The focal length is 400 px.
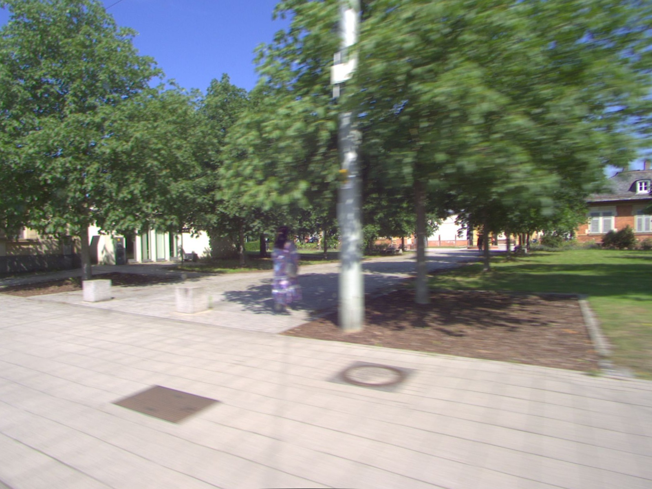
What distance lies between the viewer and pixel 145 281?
561 inches

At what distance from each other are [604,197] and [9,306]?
48.5 metres

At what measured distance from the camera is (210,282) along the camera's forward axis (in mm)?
13582

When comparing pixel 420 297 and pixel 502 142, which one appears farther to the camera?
pixel 420 297

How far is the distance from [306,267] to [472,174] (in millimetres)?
15707

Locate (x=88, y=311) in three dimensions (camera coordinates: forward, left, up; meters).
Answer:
(8.36, 5.11, -1.38)

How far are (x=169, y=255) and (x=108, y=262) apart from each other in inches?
179

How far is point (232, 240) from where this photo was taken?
2617 centimetres

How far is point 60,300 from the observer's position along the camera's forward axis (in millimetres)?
9920

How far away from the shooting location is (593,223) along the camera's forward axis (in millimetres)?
42311

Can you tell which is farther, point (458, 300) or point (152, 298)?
point (152, 298)

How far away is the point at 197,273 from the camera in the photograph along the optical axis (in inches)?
693

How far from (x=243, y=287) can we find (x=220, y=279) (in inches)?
113

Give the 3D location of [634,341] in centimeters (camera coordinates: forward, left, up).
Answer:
(509, -379, -115)

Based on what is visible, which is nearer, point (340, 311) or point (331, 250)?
point (331, 250)

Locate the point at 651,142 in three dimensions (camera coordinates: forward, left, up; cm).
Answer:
(602, -468, 141)

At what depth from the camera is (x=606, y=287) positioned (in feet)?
33.0

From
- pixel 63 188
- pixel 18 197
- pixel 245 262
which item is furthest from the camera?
pixel 245 262

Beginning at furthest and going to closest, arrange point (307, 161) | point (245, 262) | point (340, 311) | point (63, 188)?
point (245, 262)
point (63, 188)
point (340, 311)
point (307, 161)

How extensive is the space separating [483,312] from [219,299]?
6.05 metres

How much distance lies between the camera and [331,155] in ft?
20.0

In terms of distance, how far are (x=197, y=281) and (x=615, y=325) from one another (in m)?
11.9

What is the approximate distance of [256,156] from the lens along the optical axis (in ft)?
20.3
